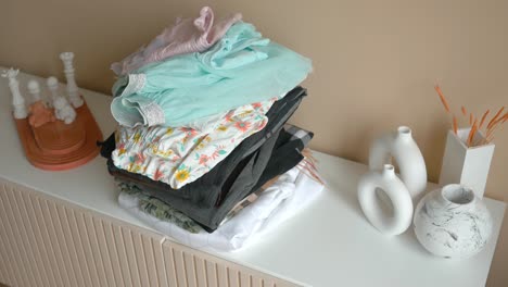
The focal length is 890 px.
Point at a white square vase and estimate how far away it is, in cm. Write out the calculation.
Pixel: (466, 161)
Edge pixels: (460, 129), (478, 196)
Size in pixels = √((478 - 460)² + (196 - 129)²) = 69 px
True size ≈ 13.5 cm
Depth = focal length · true size / size in pixels = 890 · 13.5 / 69 = 174.1 cm
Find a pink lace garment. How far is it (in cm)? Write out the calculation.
Pixel: (178, 40)
Edge pixels: (111, 69), (240, 14)
Size in pixels = √((240 - 111)² + (69 - 14)²) = 140 px
True size ≈ 28.6 cm
Depth = focal length · true size / size in pixels = 890 · 28.6 / 140 = 181.8 cm
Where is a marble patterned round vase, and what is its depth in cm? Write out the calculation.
Pixel: (453, 222)
Edge pixels: (415, 211), (491, 234)
Size in pixels = √((491 - 415)² + (234 - 211)²) = 79 px
True size ≈ 14.8 cm
Depth = focal length · true size / size in pixels = 890 · 14.8 / 79 = 166.7 cm
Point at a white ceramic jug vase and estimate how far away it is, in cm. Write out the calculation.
Pixel: (403, 159)
Edge pixels: (382, 136), (424, 189)
Size in pixels = √((424 - 382)² + (189 - 136)²) = 68 px
True size ≈ 13.6 cm
Depth = focal length · true size / size in pixels = 890 · 13.6 / 68 = 178.0 cm
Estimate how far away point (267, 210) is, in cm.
178.1
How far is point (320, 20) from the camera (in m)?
1.855
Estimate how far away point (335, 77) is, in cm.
190.2
